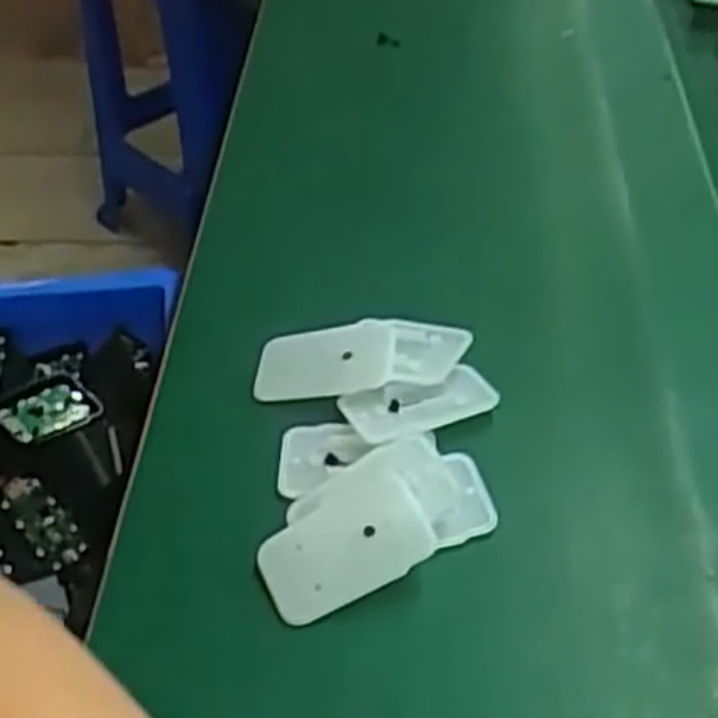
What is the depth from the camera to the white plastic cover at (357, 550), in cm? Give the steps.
Edge pixels: (264, 584), (419, 504)
Actual size across the view: about 7.2 cm
Size in the image = sqrt((419 - 264)^2 + (584 - 504)^2) = 174 px
Focal length: about 1010 px
Distance = focal length * actual size / size in the image = 1010 * 7.2 / 174 = 41.8 cm
